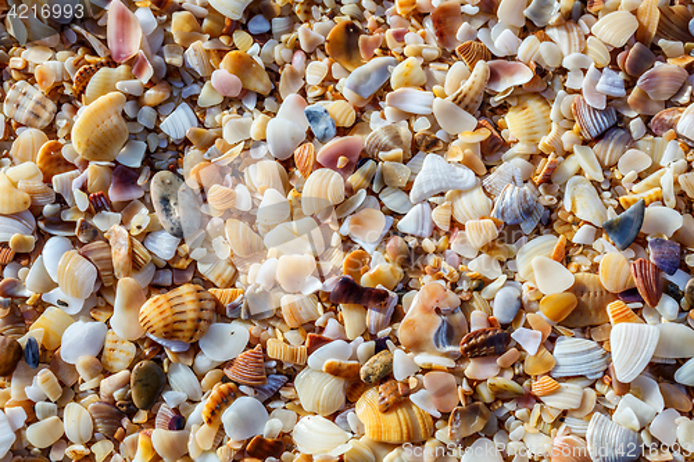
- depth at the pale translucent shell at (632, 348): 0.17 metres
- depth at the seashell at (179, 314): 0.19 metres
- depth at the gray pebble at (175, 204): 0.20 metres
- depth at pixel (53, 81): 0.21 metres
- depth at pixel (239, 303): 0.19 metres
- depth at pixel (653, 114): 0.19 metres
